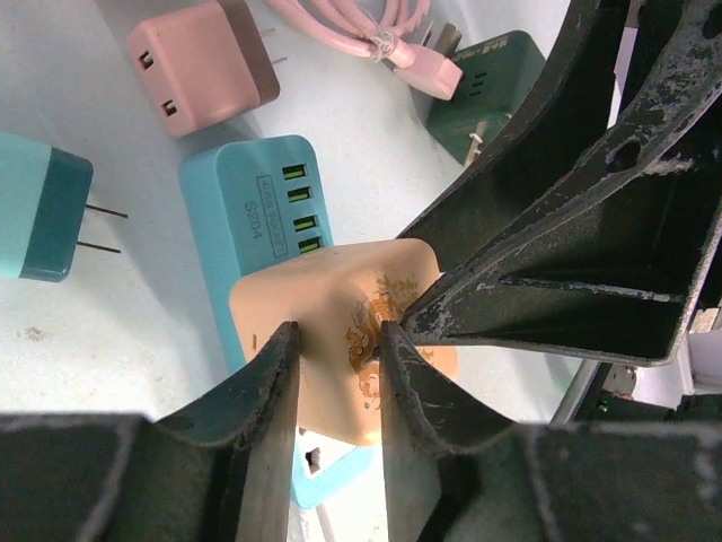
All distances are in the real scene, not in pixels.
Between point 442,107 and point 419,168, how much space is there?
0.126 feet

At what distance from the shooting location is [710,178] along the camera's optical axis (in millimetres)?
122

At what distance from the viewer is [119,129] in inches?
7.09

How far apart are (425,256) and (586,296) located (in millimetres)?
52

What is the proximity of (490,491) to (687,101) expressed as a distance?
0.109 metres

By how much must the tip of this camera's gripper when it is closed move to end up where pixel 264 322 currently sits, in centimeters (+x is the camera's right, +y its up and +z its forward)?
(-2.6, 0.0, 1.7)

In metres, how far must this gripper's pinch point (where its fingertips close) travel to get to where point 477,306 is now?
0.044

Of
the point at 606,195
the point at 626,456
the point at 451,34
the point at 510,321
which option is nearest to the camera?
the point at 626,456

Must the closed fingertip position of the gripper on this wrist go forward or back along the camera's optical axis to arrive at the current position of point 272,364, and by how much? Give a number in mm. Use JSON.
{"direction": "back", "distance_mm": 46}

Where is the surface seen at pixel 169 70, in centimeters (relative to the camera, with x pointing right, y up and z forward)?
(-6.8, 7.1, 16.9)

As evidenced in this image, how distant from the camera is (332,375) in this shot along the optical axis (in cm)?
15.0

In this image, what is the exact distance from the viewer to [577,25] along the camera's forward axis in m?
0.162

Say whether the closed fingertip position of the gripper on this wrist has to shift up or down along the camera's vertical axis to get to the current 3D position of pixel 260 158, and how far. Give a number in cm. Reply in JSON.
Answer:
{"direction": "up", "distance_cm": 6.2}

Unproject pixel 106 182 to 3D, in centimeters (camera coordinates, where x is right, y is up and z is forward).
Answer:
(-9.5, 3.3, 17.8)

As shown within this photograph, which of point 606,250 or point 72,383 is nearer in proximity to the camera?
point 606,250

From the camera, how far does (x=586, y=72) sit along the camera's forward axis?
0.161 metres

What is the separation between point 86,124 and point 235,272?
7.6 cm

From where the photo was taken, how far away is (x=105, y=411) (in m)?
0.179

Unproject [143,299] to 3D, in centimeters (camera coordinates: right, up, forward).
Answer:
(-8.6, -1.1, 18.8)

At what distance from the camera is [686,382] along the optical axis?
0.745m

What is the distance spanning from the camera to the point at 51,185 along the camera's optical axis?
142 millimetres

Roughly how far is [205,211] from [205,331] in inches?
2.08

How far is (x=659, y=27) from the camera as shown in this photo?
0.467 ft

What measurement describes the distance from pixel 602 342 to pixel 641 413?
0.374 meters

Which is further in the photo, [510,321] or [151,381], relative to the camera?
[151,381]

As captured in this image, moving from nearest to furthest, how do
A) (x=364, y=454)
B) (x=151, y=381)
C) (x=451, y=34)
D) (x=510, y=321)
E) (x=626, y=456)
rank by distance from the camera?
1. (x=626, y=456)
2. (x=510, y=321)
3. (x=151, y=381)
4. (x=364, y=454)
5. (x=451, y=34)

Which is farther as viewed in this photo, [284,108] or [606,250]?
[284,108]
